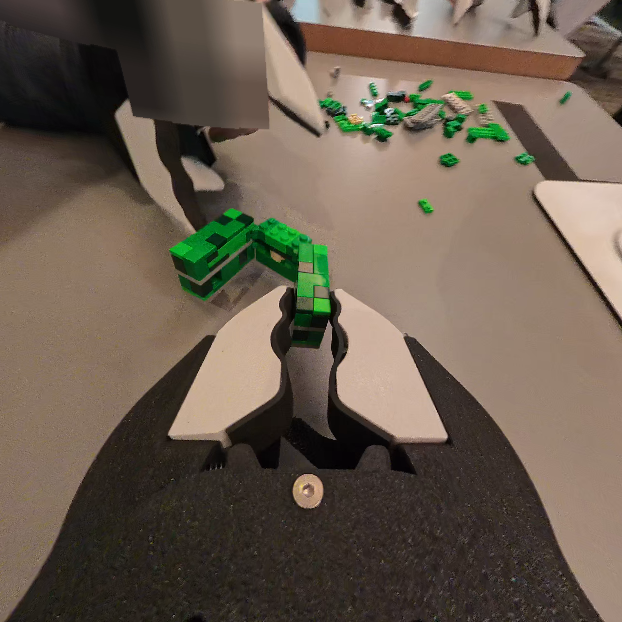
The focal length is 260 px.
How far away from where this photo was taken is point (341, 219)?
0.779 ft

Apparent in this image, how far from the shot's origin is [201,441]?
0.202ft

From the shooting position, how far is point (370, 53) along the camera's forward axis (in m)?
0.41

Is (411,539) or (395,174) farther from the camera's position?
(395,174)

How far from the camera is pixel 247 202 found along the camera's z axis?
236 millimetres

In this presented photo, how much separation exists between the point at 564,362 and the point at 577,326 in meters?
0.04

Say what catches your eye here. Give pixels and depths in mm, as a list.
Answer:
- green lego build (256,256): 173 mm
- table (386,236): 233 mm

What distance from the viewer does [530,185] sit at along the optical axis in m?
0.29

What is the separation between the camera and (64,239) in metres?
0.20

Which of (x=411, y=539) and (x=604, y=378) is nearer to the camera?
(x=411, y=539)

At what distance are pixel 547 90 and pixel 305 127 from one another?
55.2cm

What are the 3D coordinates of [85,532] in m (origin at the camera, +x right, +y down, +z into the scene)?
(-0.041, 0.040, 0.047)

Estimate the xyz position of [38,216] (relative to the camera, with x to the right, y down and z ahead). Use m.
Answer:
(-0.215, -0.074, 0.206)

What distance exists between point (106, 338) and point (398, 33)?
551mm

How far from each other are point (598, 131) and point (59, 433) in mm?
668

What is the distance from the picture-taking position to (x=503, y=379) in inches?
7.07

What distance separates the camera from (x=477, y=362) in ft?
0.60

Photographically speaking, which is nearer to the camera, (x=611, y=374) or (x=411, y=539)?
(x=411, y=539)
